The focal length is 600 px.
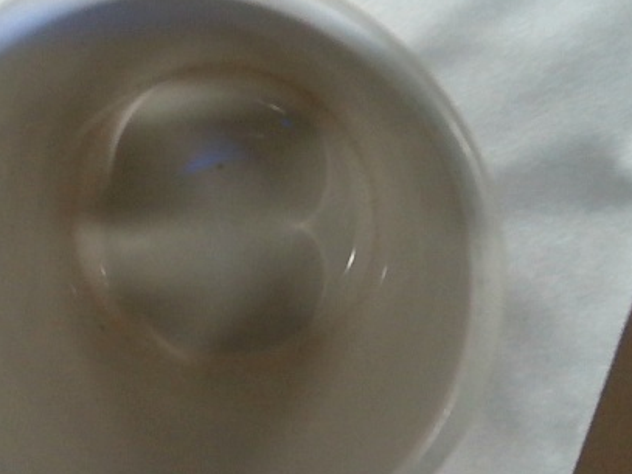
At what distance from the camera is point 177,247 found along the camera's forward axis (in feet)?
0.55

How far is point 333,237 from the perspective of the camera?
16.7cm

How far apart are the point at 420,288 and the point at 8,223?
0.326ft

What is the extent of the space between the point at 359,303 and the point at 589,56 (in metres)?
0.09

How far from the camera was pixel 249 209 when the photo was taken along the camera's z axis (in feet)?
0.54

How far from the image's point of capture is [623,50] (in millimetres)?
161

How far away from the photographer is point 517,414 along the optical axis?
17.7cm

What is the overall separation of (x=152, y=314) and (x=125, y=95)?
0.201ft

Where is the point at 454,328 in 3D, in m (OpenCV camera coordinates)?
(0.033, 0.023, 0.151)

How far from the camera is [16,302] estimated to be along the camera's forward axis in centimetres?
12.8

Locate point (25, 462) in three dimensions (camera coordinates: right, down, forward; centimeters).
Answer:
(-5.5, 4.3, 10.6)

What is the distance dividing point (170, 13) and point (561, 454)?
160mm

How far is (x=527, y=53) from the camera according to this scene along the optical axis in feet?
0.53

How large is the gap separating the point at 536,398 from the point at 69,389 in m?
0.13

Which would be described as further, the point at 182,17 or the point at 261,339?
the point at 261,339

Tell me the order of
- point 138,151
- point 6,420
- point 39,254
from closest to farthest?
point 6,420
point 39,254
point 138,151

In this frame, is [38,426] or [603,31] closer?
[38,426]

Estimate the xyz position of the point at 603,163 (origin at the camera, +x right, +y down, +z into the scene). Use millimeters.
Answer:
(74, -19, 166)

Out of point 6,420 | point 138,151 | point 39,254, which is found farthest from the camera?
point 138,151

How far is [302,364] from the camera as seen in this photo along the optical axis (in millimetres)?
163

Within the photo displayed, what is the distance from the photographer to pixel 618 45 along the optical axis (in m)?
0.16

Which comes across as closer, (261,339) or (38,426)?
(38,426)

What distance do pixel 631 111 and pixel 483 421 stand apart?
92 mm
